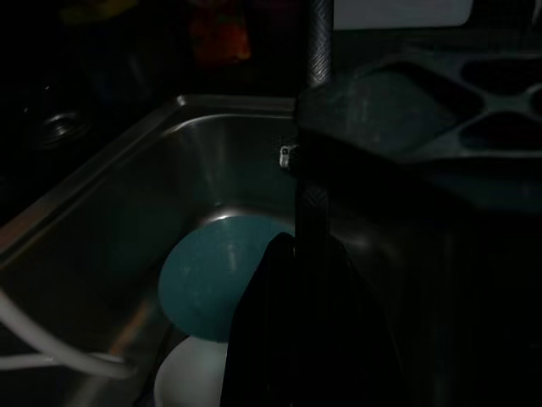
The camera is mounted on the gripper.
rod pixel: 319,47
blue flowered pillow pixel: Not in the image.
